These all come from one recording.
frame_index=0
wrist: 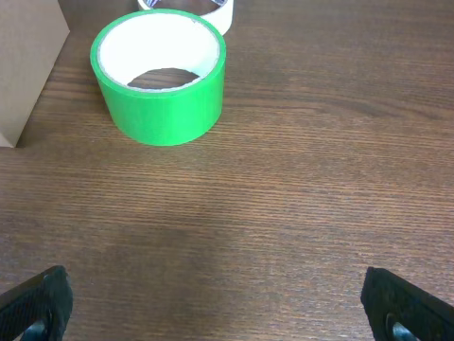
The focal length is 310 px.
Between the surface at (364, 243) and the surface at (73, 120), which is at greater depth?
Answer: the surface at (73, 120)
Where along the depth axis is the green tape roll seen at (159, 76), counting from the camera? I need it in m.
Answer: about 0.259 metres
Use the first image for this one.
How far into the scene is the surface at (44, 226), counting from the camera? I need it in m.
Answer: about 0.188 metres
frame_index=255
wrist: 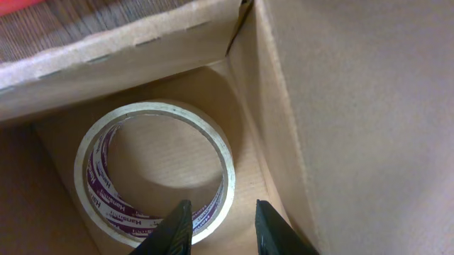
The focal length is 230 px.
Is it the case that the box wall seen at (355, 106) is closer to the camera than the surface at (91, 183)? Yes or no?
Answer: yes
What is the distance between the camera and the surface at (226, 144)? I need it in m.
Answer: about 0.125 metres
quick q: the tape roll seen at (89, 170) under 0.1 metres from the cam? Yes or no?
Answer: no
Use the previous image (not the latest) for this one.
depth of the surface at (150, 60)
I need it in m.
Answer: about 0.251 metres
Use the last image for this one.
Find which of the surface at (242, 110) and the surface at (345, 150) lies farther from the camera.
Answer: the surface at (242, 110)
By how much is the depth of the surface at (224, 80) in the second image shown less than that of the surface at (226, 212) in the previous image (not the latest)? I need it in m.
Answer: 0.060 metres
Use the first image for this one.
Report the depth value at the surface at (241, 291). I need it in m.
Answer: about 0.177 metres
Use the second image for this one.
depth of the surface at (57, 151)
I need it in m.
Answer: about 0.149 metres
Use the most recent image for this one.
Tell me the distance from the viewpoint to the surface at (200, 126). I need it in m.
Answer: about 0.120 metres
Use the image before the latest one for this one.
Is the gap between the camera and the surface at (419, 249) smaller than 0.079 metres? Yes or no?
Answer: no
